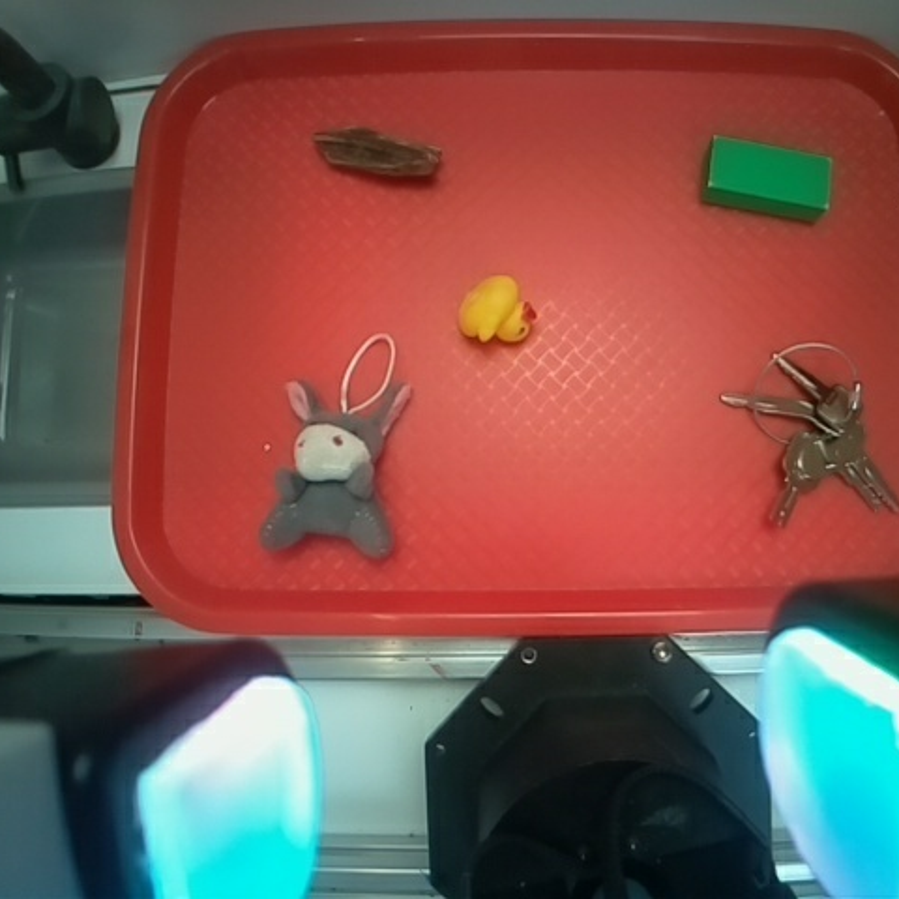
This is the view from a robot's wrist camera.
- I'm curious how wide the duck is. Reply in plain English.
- 33 mm or so.
